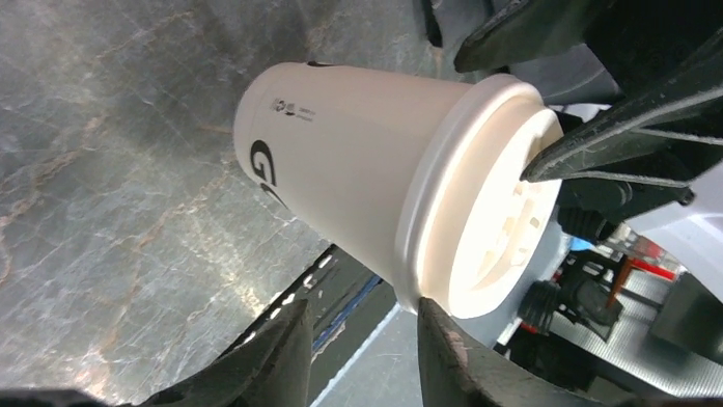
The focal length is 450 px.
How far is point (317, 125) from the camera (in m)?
0.160
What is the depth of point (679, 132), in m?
0.156
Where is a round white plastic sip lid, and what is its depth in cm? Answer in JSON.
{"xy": [475, 215], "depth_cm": 13.2}
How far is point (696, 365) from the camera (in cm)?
358.3
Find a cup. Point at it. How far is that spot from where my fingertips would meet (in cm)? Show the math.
Where the fingertips would meet: pixel (362, 307), depth ~ 14.9 cm
Cup: pixel (387, 153), depth ~ 13.9 cm
Ahead = object depth - fingertip depth = 13.9 - 14.9 = -1.0 cm
Right of the fingertips ~ 0.8 cm
Down from the fingertips ~ -4.9 cm
Distance = sqrt(ahead**2 + right**2 + down**2) = sqrt((-1.0)**2 + 0.8**2 + (-4.9)**2) = 5.1 cm
